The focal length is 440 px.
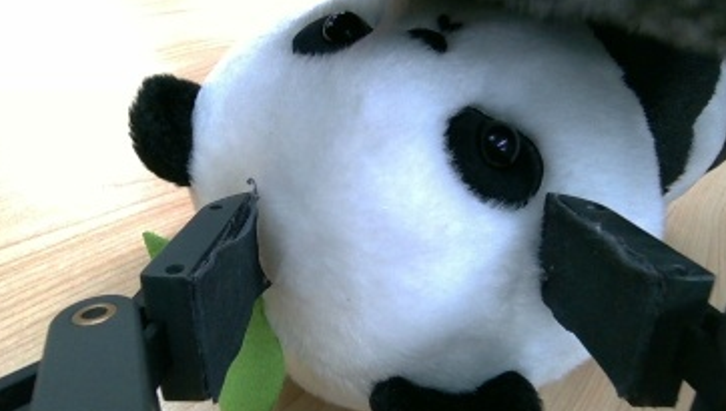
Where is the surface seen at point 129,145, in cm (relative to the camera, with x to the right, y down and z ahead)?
(-10.3, -2.6, 19.0)

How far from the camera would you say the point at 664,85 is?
0.103 m

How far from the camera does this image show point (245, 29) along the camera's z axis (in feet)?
0.900

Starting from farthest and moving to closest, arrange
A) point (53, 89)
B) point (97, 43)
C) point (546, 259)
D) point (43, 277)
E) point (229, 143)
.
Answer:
point (97, 43) → point (53, 89) → point (43, 277) → point (229, 143) → point (546, 259)

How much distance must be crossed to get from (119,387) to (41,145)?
6.77 inches

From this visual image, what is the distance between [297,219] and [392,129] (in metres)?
0.031

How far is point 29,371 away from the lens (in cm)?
6.1

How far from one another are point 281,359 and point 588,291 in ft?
0.262

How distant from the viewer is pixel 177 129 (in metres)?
0.122

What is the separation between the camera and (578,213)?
0.082m

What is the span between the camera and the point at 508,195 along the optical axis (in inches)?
4.09

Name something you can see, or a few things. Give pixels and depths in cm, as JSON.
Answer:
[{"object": "green felt leaf", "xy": [255, 377], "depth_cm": 12.2}]

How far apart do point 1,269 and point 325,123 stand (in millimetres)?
126

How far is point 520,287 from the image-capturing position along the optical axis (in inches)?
3.94

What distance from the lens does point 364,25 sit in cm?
10.6

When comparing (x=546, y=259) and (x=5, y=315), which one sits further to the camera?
(x=5, y=315)

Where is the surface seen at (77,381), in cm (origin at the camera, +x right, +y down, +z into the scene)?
(-3.5, 2.1, 5.1)

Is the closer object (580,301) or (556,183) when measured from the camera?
(580,301)
